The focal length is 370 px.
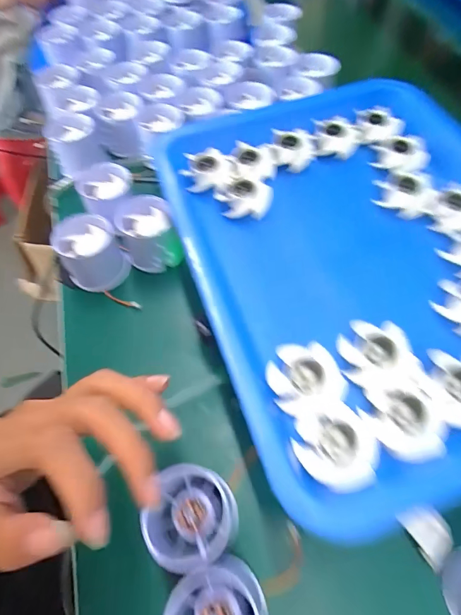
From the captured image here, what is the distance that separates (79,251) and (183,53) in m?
0.329

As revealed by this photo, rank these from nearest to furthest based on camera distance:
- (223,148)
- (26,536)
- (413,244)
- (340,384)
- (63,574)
(26,536) < (340,384) < (63,574) < (413,244) < (223,148)

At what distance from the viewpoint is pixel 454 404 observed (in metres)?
0.217

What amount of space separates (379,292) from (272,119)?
0.635 feet

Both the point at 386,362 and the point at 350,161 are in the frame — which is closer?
the point at 386,362

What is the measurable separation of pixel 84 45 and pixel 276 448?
1.889ft

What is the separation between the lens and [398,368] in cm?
22.7

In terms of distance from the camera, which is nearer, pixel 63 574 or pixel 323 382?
pixel 323 382

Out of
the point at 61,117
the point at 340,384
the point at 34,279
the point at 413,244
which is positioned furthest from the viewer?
the point at 34,279

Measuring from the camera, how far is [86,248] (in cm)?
34.5

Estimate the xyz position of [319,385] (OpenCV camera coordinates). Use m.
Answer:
(0.055, 0.048, 0.225)

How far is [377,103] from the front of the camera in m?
0.372

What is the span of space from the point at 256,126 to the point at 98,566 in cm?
38.7

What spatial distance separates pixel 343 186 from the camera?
1.079 ft

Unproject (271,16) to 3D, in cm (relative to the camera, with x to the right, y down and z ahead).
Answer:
(6.0, -42.7, 52.5)

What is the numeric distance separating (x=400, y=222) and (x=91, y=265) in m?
0.288

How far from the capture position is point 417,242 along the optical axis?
0.300 meters

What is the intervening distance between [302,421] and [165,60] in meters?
0.493

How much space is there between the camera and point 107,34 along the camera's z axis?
0.526m

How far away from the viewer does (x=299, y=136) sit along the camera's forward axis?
340mm

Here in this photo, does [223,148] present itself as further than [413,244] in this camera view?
Yes

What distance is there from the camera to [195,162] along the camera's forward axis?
13.14 inches

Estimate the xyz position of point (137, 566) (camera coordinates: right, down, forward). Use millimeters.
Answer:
(-66, 183, 265)
